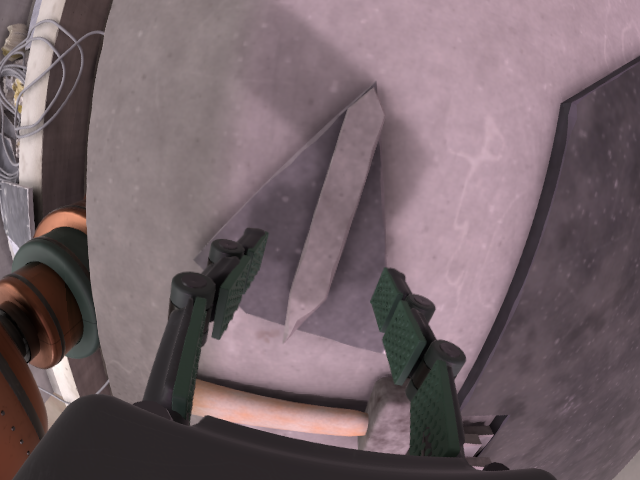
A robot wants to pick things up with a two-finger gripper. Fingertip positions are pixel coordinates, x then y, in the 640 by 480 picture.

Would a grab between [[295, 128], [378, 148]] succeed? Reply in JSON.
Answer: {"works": false, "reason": "off_balance"}

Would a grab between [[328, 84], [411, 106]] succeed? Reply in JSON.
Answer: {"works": false, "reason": "slips"}

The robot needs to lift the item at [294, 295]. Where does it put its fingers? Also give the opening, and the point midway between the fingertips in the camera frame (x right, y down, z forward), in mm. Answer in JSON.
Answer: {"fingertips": [[296, 217], [361, 237]], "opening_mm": 50, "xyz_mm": [7, -9, 237]}

